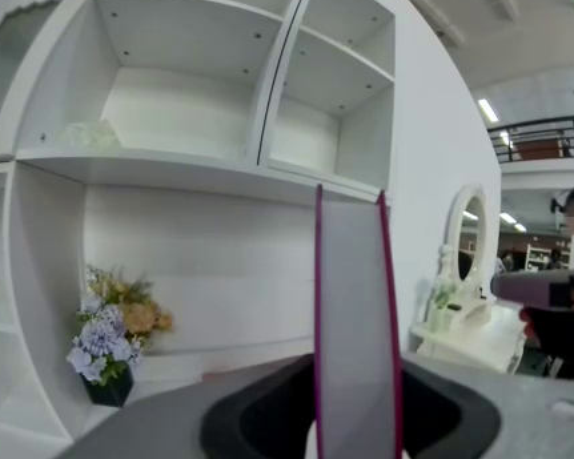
camera depth of pixel (492, 222) - 114 centimetres
camera-to-pixel (366, 181) distance - 46 centimetres
more distant of pixel (352, 406) / pixel (472, 141) - pixel (472, 141)
deeper of pixel (342, 125) and pixel (165, 350) - pixel (342, 125)
measured depth of pixel (461, 361) - 49 centimetres
pixel (472, 141)–pixel (165, 350) distance - 189 centimetres
estimated 3D distance, pixel (366, 181) to pixel (342, 125) - 25 centimetres
